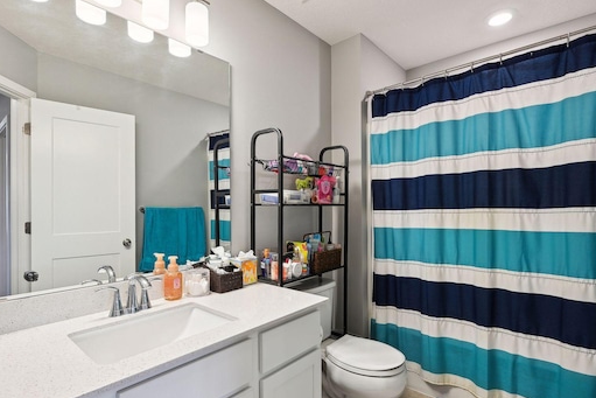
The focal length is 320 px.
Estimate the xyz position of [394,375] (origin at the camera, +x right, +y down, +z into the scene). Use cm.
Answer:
(47, 86, 152)

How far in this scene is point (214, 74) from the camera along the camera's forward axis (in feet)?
5.54

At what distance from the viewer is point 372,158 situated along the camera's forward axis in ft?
7.53

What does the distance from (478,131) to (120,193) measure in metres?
1.91

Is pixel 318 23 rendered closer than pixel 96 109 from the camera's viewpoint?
No

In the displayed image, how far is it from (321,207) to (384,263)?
59cm

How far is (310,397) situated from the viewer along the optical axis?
1.32 meters

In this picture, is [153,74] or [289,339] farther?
[153,74]

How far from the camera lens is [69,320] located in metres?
1.12

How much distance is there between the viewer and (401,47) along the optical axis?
2544mm

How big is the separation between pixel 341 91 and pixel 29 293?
2189 millimetres

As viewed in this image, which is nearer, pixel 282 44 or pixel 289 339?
pixel 289 339

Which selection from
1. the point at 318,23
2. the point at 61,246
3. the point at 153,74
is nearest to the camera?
the point at 61,246

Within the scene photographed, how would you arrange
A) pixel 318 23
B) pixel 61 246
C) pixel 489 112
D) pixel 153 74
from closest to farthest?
1. pixel 61 246
2. pixel 153 74
3. pixel 489 112
4. pixel 318 23

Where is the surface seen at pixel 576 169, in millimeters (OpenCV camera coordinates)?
(1344, -138, 1573)

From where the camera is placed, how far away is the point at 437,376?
1949 millimetres

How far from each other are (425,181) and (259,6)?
1496 millimetres

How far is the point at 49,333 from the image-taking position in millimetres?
1009

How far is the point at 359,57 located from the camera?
234 cm

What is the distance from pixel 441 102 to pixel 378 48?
825mm

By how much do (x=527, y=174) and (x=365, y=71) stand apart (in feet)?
4.19

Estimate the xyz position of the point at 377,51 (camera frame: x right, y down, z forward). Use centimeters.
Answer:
(62, -115, 254)

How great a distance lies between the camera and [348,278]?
2332 mm
